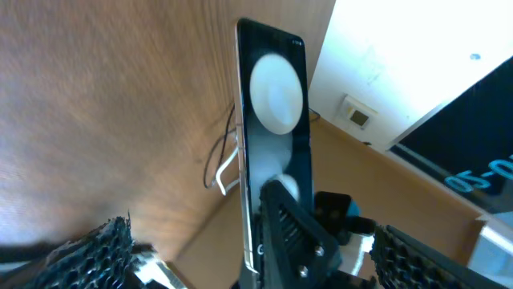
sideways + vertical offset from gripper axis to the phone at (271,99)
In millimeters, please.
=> 10 millimeters right / 22 millimeters up
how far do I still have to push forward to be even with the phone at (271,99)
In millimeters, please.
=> 99 millimeters
